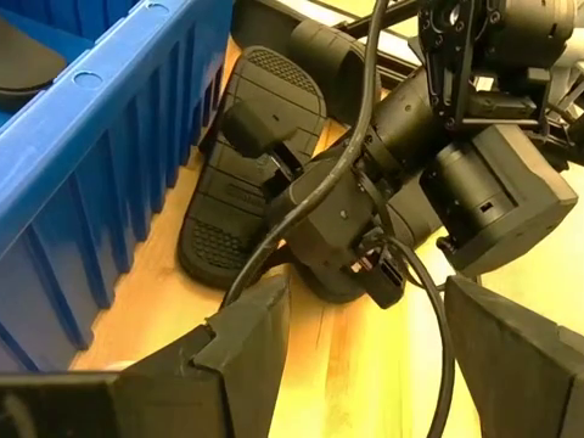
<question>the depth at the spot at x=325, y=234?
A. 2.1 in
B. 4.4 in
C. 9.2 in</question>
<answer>C. 9.2 in</answer>
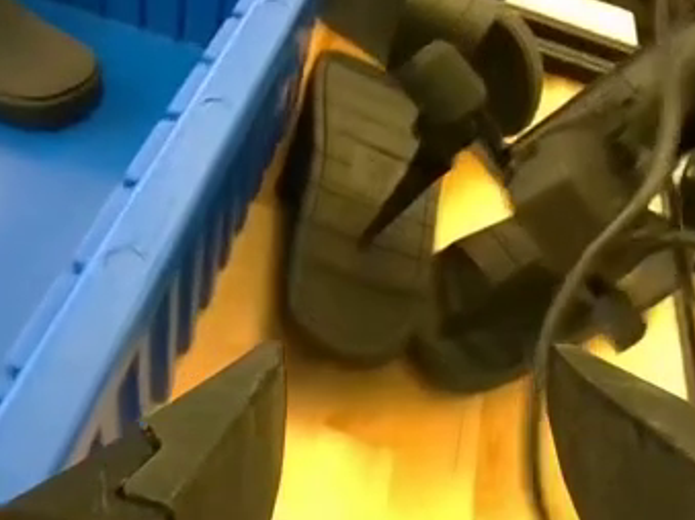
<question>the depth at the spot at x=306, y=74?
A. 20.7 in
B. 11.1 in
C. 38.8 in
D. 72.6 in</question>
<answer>A. 20.7 in</answer>
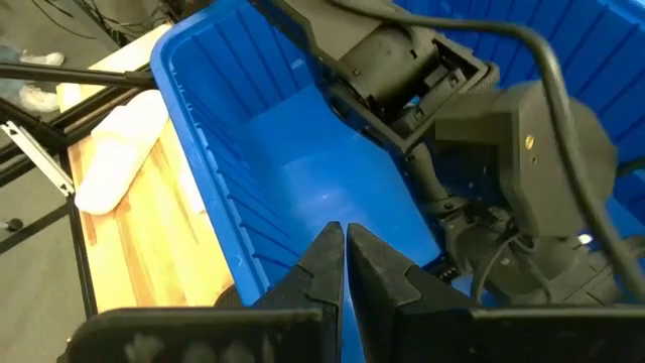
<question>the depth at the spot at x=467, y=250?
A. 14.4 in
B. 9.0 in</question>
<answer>B. 9.0 in</answer>
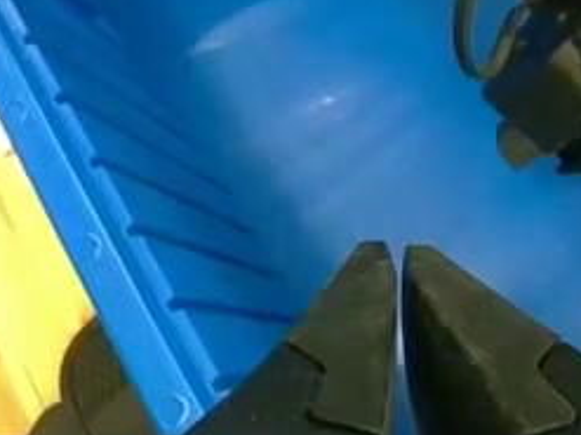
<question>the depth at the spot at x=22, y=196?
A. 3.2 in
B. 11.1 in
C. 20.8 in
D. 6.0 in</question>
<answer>C. 20.8 in</answer>
